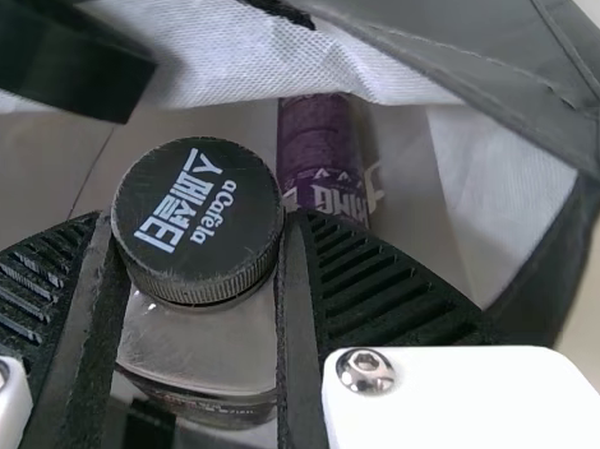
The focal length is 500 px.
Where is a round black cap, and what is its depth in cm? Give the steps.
Pixel: (198, 204)
Opposite edges: (111, 221), (281, 221)
Apparent span = 281 - 111 = 170 px
True span: about 3.6 cm
Distance from the camera = focal length * true span / apparent span = 500 * 3.6 / 170 = 10.6 cm
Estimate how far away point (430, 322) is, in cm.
8.0
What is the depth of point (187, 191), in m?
0.11
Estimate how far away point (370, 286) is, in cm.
8.9
